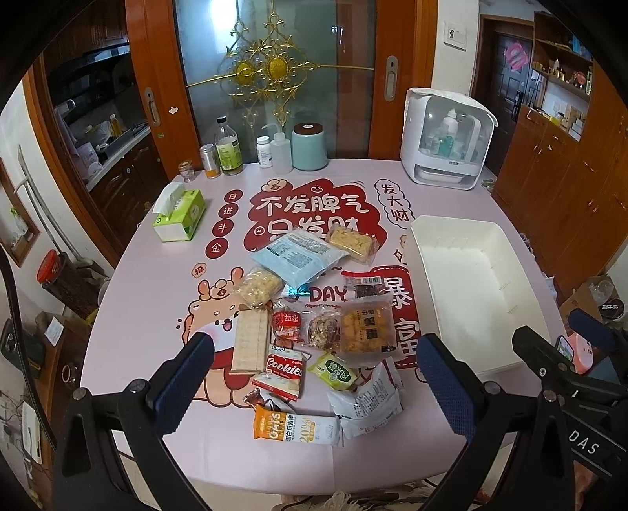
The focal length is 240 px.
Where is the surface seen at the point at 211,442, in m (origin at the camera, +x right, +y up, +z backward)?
(-0.153, -0.267, -0.271)

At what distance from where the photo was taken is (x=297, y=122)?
70.0cm

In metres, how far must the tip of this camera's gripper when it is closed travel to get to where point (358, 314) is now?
0.250

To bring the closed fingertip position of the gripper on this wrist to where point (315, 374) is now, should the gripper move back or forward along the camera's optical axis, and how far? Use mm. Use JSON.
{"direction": "forward", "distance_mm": 210}

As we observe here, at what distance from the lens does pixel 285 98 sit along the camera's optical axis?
2.050 ft

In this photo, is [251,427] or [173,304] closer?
[251,427]

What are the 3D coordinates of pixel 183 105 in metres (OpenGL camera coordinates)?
(-0.424, 0.525, -0.577)

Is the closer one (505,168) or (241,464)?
(241,464)

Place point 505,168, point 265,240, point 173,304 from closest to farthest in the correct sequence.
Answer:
point 173,304, point 265,240, point 505,168

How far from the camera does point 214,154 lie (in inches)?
26.16

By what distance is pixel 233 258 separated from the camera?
0.496 meters

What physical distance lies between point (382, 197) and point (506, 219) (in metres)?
0.430

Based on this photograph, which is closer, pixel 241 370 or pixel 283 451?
pixel 283 451

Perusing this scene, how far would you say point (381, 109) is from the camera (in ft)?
2.109

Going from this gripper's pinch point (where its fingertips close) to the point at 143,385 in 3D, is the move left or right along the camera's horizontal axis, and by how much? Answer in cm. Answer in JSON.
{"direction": "left", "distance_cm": 6.1}

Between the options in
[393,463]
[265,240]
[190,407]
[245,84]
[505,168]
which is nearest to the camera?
[393,463]

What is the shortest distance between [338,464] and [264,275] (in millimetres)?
339

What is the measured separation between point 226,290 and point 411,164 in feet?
1.982

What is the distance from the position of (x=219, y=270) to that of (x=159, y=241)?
0.227 meters

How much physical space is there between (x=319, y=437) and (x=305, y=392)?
0.077m

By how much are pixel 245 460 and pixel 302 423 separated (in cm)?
11.2

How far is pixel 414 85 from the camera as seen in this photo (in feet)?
1.806

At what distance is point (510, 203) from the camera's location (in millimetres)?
1622

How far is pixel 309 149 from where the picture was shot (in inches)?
25.71

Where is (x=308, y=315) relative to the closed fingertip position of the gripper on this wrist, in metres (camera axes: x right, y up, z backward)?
(-0.006, -0.045, -0.259)

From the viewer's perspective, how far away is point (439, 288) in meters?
0.431

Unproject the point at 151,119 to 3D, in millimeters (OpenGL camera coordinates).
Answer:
(-584, 534, -610)
